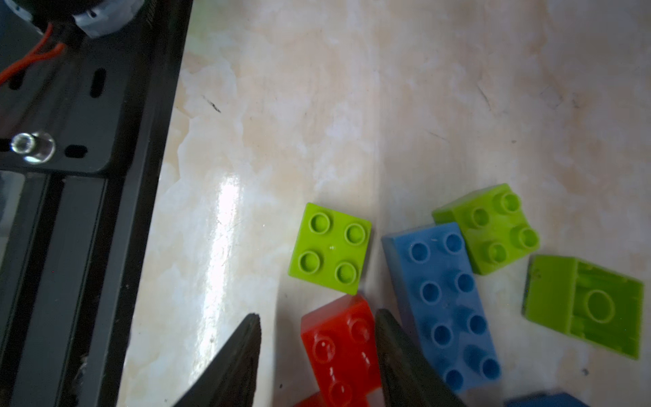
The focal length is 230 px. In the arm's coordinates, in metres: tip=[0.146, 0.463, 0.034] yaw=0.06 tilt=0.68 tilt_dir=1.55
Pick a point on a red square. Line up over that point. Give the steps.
Red square: pixel (337, 328)
Where the gripper would land: (318, 325)
Gap right in the picture ≈ 0.008 m
Gap up in the picture ≈ 0.000 m
Picture right, in the arm's axes = (cos(yaw), sin(yaw)) = (cos(0.06), sin(0.06)) = (0.998, 0.060)
Picture up, in the arm's axes = (-sin(yaw), cos(yaw)) = (-0.060, 0.998)
Move = gap right × picture right + gap up × picture up = 0.008 × (0.998, 0.060) + 0.000 × (-0.060, 0.998) = (0.008, 0.000) m
Target = tip + move = (0.146, 0.463) + (0.008, 0.000) = (0.154, 0.463) m
Length of the move = √(0.008² + 0.000²) = 0.008 m
Lined up before moving (within 0.02 m)? 0.008 < 0.02, so yes
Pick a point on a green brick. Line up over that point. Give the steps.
Green brick: pixel (500, 236)
Where the gripper would land: (318, 325)
Gap right in the picture ≈ 0.084 m
Gap up in the picture ≈ 0.035 m
Picture right, in the arm's axes = (cos(yaw), sin(yaw)) = (cos(0.06), sin(0.06)) = (0.998, 0.060)
Picture up, in the arm's axes = (-sin(yaw), cos(yaw)) = (-0.060, 0.998)
Move = gap right × picture right + gap up × picture up = 0.084 × (0.998, 0.060) + 0.035 × (-0.060, 0.998) = (0.082, 0.040) m
Target = tip + move = (0.146, 0.463) + (0.082, 0.040) = (0.228, 0.503) m
Length of the move = √(0.082² + 0.040²) = 0.091 m
Lined up before moving (within 0.02 m)? 0.091 ≥ 0.02, so no
